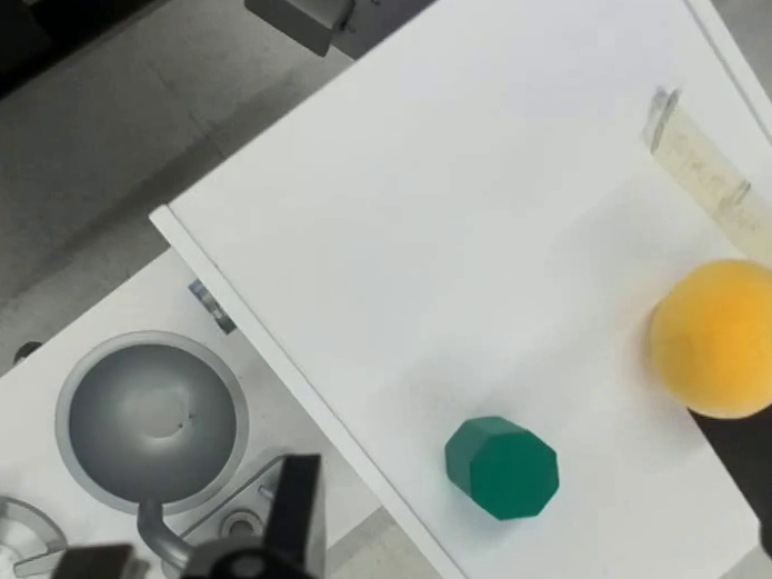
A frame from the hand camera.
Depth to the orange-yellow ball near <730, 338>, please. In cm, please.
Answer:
32.4
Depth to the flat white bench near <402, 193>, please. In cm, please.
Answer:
35.2
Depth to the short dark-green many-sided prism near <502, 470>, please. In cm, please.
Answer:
33.3
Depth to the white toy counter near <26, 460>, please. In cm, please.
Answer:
69.3
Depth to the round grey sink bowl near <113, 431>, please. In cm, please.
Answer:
71.7
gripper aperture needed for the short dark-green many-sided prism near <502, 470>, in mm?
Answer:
51
